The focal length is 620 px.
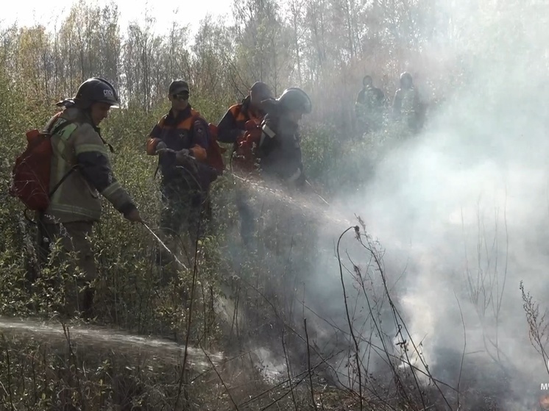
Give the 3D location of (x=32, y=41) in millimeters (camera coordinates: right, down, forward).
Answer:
(-6043, -4102, 15477)

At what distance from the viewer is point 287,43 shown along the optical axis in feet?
54.1

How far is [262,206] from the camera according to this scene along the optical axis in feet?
16.8

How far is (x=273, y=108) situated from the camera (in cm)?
579

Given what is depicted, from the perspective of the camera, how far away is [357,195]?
27.3 ft

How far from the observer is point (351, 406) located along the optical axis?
133 inches

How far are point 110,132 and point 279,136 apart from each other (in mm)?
3527

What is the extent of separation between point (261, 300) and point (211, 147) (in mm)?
2095

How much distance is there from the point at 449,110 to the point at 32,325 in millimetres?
9609

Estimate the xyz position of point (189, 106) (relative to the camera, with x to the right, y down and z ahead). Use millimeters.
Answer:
(-826, -966, 6020)

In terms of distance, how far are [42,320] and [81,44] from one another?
14247 millimetres

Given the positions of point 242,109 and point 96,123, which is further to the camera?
point 242,109

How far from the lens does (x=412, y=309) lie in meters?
5.31

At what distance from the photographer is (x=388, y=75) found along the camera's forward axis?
1711 cm

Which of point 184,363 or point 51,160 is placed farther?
point 51,160

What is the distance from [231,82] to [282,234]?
26.7ft

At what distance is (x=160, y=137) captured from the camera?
5988 millimetres

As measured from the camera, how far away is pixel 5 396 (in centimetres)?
273

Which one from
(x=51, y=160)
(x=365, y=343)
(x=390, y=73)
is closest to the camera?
(x=51, y=160)

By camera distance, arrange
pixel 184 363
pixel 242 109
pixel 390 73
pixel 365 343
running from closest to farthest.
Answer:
pixel 184 363
pixel 365 343
pixel 242 109
pixel 390 73

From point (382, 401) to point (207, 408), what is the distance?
32.5 inches

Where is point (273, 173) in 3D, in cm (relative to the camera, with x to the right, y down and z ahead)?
(-1, -30, 586)

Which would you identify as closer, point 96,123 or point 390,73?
point 96,123
